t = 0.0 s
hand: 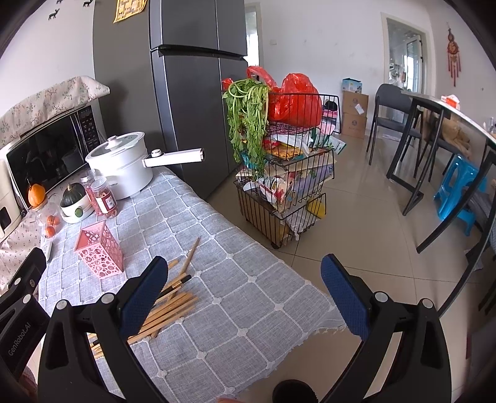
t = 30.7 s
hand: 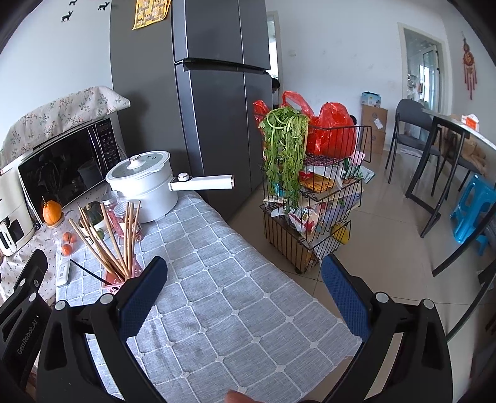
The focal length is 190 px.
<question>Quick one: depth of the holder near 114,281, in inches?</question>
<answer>11.6 inches</answer>
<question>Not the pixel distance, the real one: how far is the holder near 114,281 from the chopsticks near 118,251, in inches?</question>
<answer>3.0 inches</answer>
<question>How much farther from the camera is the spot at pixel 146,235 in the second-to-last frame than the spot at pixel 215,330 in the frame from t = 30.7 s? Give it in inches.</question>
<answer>5.4 inches</answer>
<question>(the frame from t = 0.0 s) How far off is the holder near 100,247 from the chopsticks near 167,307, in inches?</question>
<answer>6.8 inches</answer>
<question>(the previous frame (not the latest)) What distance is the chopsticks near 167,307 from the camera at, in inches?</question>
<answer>10.8 inches</answer>
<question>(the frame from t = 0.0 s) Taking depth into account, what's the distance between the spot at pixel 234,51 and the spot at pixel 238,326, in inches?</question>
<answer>50.2 inches</answer>
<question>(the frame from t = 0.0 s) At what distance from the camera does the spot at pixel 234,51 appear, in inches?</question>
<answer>34.7 inches</answer>
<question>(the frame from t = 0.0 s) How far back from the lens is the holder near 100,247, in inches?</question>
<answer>11.1 inches</answer>
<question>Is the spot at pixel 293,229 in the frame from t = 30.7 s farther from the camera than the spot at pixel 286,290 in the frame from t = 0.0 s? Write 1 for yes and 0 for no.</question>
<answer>1</answer>
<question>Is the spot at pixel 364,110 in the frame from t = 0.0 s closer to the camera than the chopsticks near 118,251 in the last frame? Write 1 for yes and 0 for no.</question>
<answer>0</answer>
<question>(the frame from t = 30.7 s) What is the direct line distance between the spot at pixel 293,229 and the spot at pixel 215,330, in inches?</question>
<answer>17.4 inches</answer>
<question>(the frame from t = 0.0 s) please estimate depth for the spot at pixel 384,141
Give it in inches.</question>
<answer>79.1 inches</answer>
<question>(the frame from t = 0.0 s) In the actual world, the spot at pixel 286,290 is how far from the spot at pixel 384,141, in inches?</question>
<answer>107.4 inches</answer>
